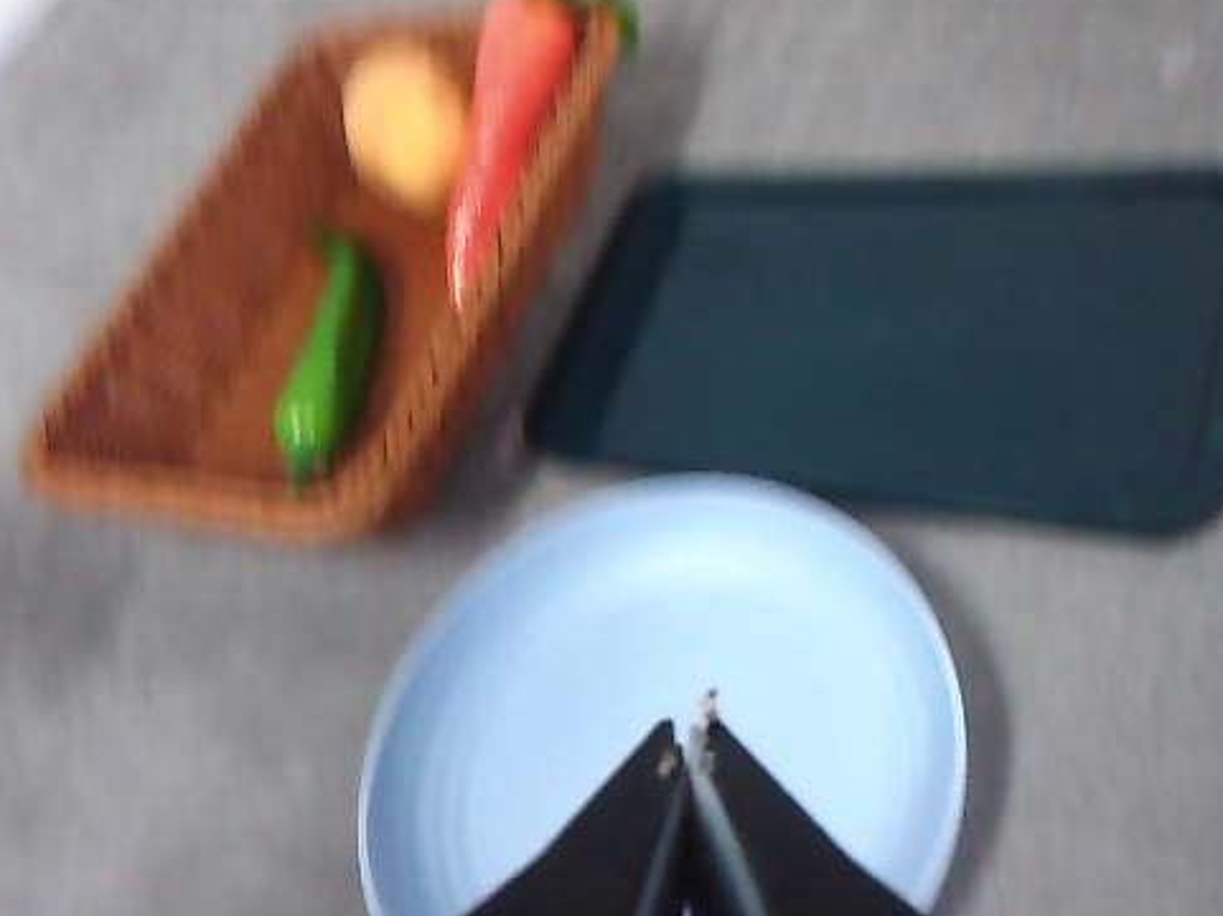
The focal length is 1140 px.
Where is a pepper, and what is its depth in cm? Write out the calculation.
Pixel: (331, 354)
Opposite edges: (297, 354), (369, 377)
Size in the image = sqrt((369 - 297)**2 + (377 - 354)**2) = 76 px
Physical size ~ 3.1 cm
Depth = focal length * physical size / size in the image = 1140 * 3.1 / 76 = 46.5 cm
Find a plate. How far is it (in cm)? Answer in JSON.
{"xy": [664, 688], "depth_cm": 39.6}
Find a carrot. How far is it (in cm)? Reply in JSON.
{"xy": [512, 100], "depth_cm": 48.7}
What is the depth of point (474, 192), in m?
0.486
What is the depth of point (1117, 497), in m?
0.373
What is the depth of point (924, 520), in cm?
39.7
